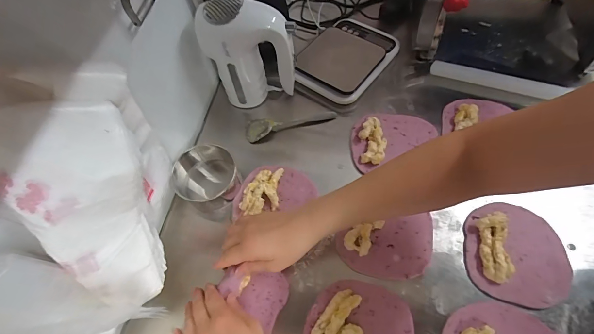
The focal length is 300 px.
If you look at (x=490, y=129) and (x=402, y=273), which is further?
(x=402, y=273)

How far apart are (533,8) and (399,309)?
2.350 ft

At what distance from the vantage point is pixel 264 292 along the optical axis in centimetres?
41.6

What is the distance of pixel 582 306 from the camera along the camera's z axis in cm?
38.3

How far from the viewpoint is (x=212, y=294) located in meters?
0.38

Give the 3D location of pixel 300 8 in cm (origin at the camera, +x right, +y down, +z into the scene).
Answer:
(0.7, -37.2, 71.0)

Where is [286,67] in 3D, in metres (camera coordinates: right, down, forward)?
(-0.018, -0.170, 0.513)

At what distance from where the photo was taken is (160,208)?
0.44 m

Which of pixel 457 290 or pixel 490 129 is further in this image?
pixel 457 290

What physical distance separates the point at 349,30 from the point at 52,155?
570mm

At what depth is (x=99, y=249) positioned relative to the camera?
29.9 centimetres

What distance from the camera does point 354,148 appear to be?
0.51 m

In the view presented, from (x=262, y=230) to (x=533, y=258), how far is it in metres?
0.37

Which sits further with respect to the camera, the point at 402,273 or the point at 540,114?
the point at 402,273

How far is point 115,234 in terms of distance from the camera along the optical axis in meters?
0.31

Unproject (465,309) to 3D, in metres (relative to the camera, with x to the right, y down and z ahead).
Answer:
(0.217, 0.183, 0.387)

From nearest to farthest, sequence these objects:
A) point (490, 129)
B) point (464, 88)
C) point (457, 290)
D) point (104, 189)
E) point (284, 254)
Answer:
point (104, 189), point (490, 129), point (284, 254), point (457, 290), point (464, 88)

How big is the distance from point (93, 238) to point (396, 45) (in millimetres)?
591

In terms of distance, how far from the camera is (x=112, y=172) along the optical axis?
268 mm

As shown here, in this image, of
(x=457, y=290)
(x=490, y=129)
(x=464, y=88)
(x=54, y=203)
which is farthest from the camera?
(x=464, y=88)

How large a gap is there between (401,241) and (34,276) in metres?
0.42

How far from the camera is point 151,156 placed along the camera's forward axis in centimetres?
41.0

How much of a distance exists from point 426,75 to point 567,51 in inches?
10.54
